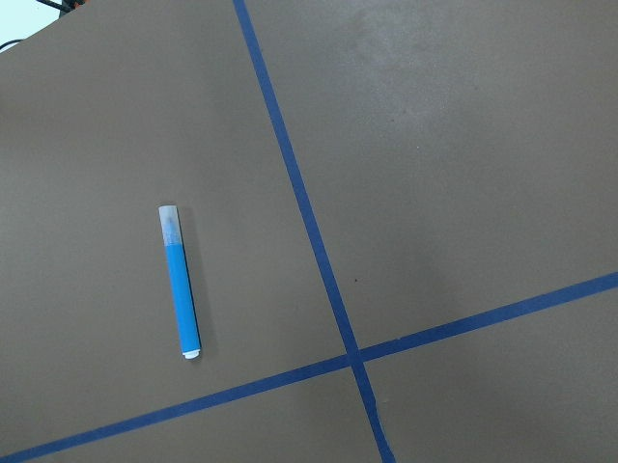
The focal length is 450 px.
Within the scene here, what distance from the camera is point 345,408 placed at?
1.153 ft

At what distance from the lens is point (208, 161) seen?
39.7 centimetres

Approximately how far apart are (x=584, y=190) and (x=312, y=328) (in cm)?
22.7

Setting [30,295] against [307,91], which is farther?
[30,295]

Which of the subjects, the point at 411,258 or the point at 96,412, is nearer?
the point at 411,258

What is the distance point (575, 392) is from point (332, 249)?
0.201 metres

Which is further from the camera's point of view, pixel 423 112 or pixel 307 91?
pixel 307 91

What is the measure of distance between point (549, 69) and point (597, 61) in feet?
0.103

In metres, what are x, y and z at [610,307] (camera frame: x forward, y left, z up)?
(0.308, -0.209, -0.054)

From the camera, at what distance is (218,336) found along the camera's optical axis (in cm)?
38.3

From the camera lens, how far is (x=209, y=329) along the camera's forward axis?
1.267 ft

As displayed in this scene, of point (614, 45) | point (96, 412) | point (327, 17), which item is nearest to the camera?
point (614, 45)

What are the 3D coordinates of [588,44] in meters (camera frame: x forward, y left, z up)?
(0.323, -0.203, 0.135)

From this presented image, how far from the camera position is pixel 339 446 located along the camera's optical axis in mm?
351

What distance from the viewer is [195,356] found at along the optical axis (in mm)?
387

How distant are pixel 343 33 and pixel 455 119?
0.119 metres

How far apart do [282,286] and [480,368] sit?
0.164m

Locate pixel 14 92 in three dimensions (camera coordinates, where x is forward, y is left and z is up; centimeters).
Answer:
(46.0, 30.5, 14.3)

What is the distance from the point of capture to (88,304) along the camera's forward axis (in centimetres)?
42.0

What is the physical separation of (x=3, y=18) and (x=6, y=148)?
0.276 m

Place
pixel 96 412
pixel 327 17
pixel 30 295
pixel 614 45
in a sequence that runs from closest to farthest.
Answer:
pixel 614 45 → pixel 327 17 → pixel 96 412 → pixel 30 295

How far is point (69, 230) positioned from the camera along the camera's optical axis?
431 millimetres

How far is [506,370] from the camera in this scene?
1.060 ft
